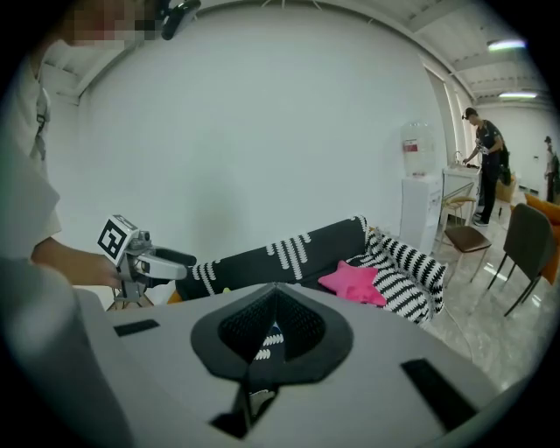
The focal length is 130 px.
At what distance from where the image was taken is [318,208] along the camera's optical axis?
898 millimetres

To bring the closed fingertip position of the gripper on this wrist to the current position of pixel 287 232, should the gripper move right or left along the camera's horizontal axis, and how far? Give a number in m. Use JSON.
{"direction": "right", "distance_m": 0.066}

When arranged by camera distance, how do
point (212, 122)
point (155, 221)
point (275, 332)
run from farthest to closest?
point (155, 221), point (212, 122), point (275, 332)

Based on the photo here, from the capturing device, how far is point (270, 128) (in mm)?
704

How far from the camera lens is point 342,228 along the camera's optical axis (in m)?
0.916

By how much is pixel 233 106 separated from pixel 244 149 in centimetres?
28.9

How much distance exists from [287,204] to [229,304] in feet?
2.664

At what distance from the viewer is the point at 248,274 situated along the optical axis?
87.4 cm

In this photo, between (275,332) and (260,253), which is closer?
(275,332)

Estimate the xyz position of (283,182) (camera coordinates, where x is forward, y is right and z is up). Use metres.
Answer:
(0.814, 0.031, 0.244)

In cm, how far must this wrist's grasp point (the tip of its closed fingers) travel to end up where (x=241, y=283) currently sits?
89.6

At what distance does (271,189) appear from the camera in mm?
816

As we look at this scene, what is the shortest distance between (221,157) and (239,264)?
27.69 inches

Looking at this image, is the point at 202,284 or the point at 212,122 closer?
the point at 212,122

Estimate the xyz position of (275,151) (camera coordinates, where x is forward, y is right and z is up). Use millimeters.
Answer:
(752, -23, 422)

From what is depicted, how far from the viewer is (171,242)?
817 millimetres

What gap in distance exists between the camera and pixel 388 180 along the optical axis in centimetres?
92.0

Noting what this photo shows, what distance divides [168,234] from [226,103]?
95.5 cm

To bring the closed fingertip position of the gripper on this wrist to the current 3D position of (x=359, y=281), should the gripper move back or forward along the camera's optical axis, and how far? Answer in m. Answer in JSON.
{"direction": "forward", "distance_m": 0.473}

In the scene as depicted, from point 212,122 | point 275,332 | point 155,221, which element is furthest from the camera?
point 155,221

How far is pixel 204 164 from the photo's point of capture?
2.332ft

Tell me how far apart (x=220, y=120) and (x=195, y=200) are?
20.56 inches

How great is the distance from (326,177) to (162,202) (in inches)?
44.60

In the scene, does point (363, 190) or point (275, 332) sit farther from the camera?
point (363, 190)

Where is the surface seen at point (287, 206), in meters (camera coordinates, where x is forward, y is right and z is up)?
(0.862, 0.055, 0.099)

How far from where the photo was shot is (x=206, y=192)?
2.496 ft

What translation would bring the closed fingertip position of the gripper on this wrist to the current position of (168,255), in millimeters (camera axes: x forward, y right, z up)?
(143, -248, -27)
